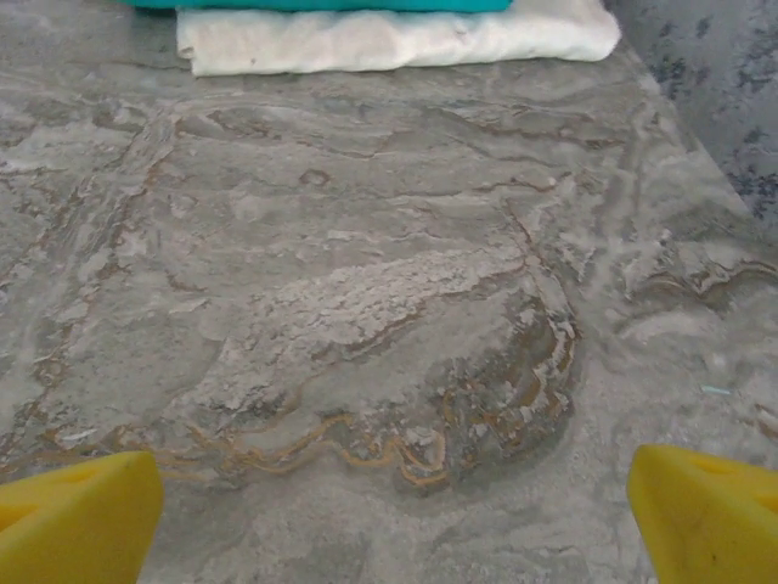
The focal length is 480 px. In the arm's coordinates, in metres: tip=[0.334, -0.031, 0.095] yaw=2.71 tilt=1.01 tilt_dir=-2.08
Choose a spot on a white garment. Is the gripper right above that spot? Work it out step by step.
White garment: pixel (223, 41)
Spot straight below the gripper: (371, 522)
Offset right in the image ≈ -0.082 m
Offset up in the image ≈ 0.228 m
Image right, in the arm's axes = (cos(yaw), sin(yaw)) = (cos(2.71), sin(2.71)) = (-0.908, 0.418)
Image up, in the arm's axes = (-sin(yaw), cos(yaw)) = (-0.418, -0.908)
Move = offset right × image right + offset up × image up = -0.082 × (-0.908, 0.418) + 0.228 × (-0.418, -0.908) = (-0.021, -0.241) m
Target = tip + move = (0.334, -0.031) + (-0.021, -0.241) = (0.313, -0.272) m
Length of the move = √((-0.021)² + (-0.241)²) = 0.242 m
Lined up (within 0.02 m)? 0.242 ≥ 0.02, so no
